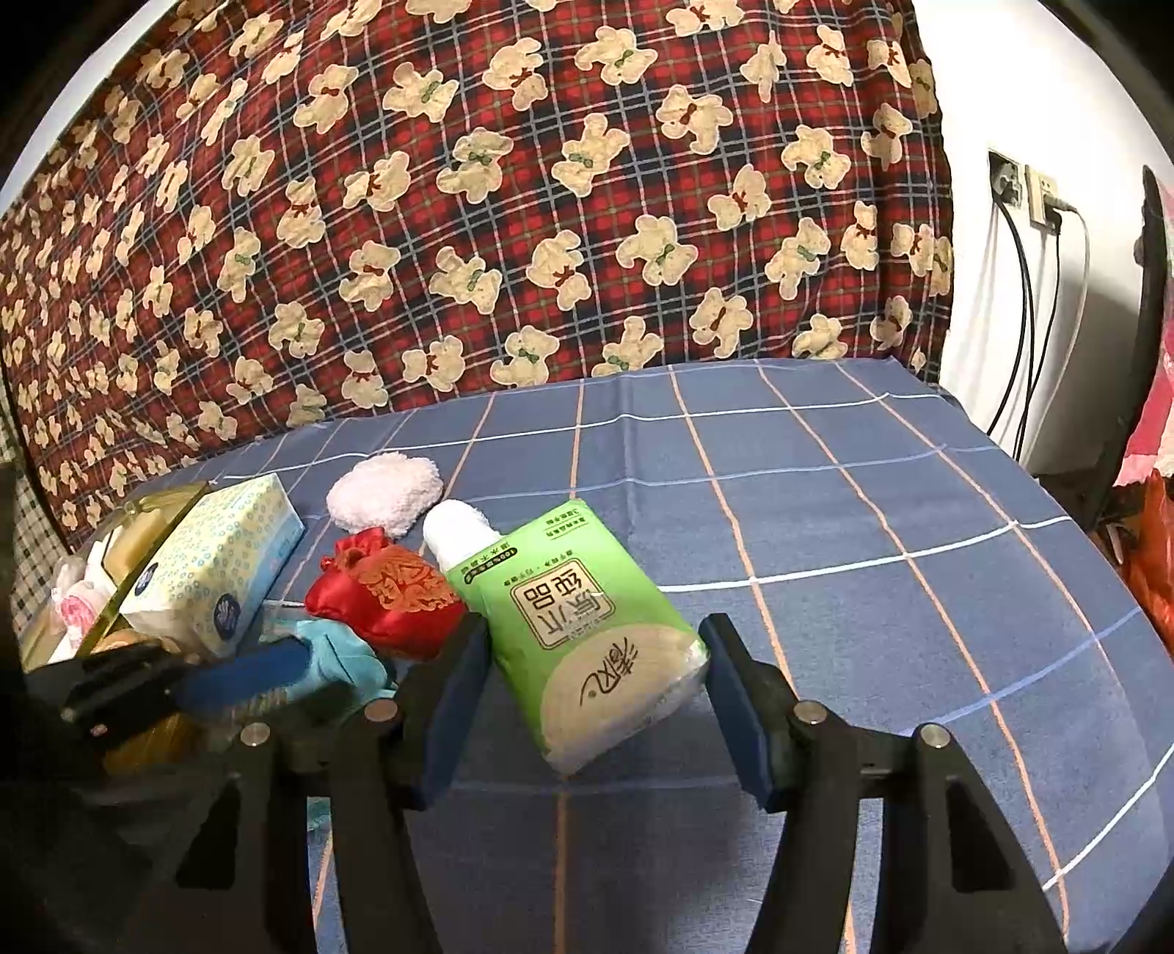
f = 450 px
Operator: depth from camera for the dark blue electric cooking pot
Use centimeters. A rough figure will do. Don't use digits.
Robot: Not in the image.
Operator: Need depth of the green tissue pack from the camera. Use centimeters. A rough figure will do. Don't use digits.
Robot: Eleven centimetres.
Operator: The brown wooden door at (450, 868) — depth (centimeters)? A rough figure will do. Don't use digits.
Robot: Not in the image.
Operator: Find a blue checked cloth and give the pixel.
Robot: (844, 529)
